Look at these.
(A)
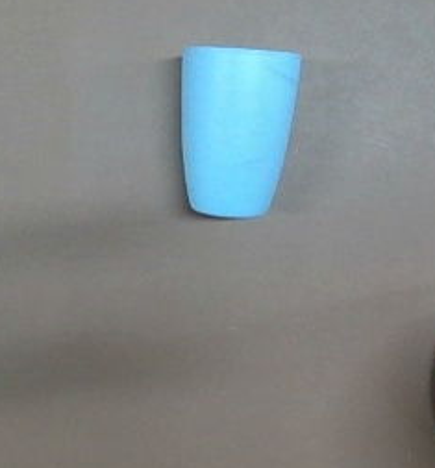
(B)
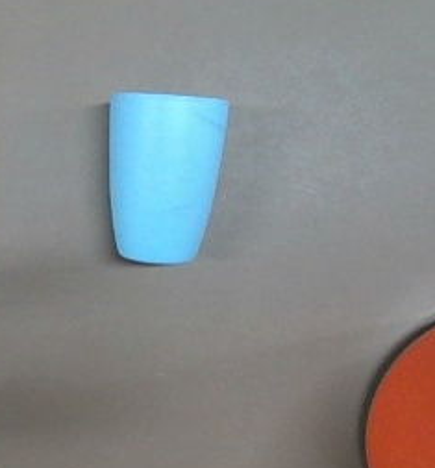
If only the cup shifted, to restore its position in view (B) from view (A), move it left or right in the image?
left

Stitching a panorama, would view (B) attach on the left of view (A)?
no

